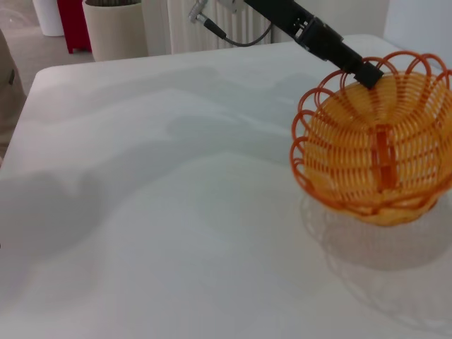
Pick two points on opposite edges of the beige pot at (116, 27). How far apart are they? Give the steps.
True size: about 24.7 cm
Edges: (88, 32), (143, 24)
Apparent size = sqrt((143 - 88)^2 + (32 - 24)^2) = 56 px
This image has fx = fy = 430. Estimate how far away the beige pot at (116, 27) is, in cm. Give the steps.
Depth = focal length * true size / apparent size = 430 * 24.7 / 56 = 189.7 cm
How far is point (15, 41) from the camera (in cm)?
277.7
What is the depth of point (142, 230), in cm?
34.5
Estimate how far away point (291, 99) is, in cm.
55.4
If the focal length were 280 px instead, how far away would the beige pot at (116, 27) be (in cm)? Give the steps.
Depth = focal length * true size / apparent size = 280 * 24.7 / 56 = 123.5 cm
